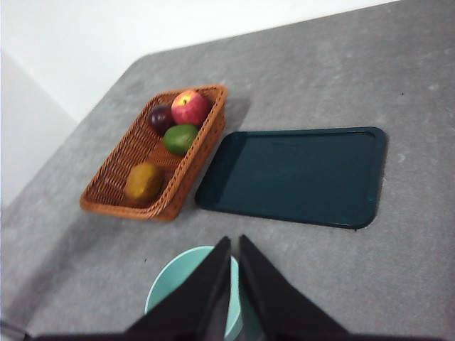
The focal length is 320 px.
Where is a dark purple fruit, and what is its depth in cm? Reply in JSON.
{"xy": [160, 117], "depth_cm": 60.3}
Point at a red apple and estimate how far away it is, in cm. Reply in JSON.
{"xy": [189, 107], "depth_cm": 56.8}
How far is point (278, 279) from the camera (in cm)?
8.8
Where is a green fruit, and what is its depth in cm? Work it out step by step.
Position in the image: (181, 138)
Edge pixels: (170, 153), (186, 124)
Size in pixels = √((186 − 170)² + (153 − 124)²) = 33 px
Real size ≈ 5.8 cm
Depth = focal length × real size / size in pixels = 320 × 5.8 / 33 = 56.2 cm
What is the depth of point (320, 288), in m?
0.352
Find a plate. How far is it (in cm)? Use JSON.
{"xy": [298, 176], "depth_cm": 45.7}
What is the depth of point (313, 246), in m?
0.386
